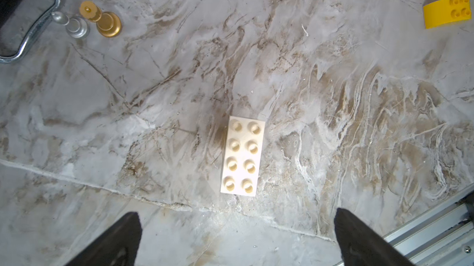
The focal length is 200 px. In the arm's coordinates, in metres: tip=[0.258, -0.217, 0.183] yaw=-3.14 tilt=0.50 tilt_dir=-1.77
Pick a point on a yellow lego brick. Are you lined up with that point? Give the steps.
Yellow lego brick: at (448, 10)
Going straight down, the gripper lands at: (223, 152)
Gap right in the picture ≈ 0.312 m
Gap up in the picture ≈ 0.185 m
Picture right, in the arm's axes = (cos(yaw), sin(yaw)) = (cos(-3.14), sin(-3.14)) = (-1.000, -0.002)
Picture up, in the arm's axes = (-sin(yaw), cos(yaw)) = (0.002, -1.000)
Move = gap right * picture right + gap up * picture up = 0.312 * (-1.000, -0.002) + 0.185 * (0.002, -1.000) = (-0.312, -0.186) m
Target = tip + move = (0.258, -0.217) + (-0.312, -0.186) = (-0.054, -0.403) m
Length of the move = sqrt((-0.312)^2 + (-0.186)^2) = 0.363 m
Lined up (within 0.02 m)? 0.363 >= 0.02, so no
